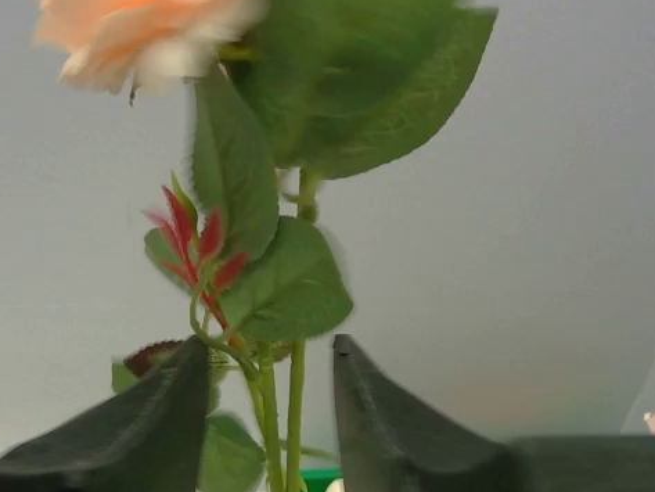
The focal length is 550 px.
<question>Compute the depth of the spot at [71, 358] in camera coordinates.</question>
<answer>48 centimetres</answer>
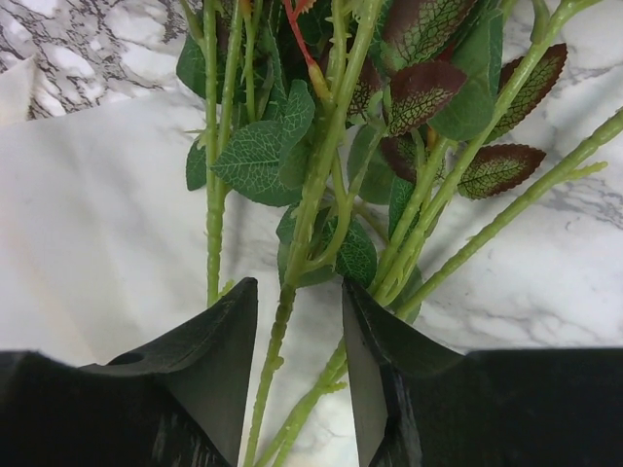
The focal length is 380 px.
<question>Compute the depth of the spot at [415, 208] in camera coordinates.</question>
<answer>13 centimetres</answer>
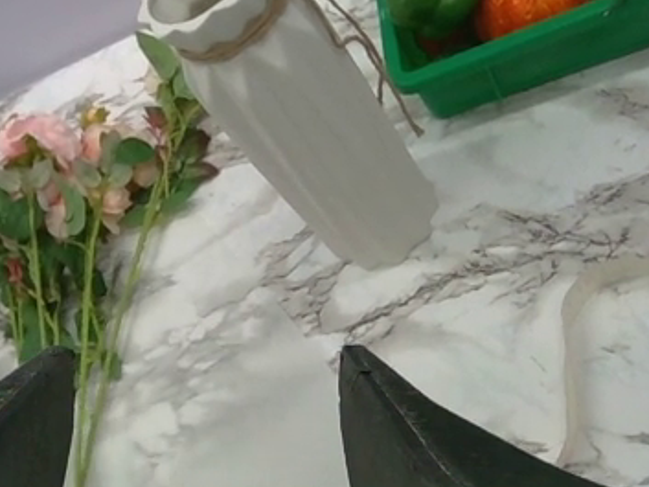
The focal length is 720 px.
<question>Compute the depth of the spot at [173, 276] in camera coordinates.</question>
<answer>59 centimetres</answer>
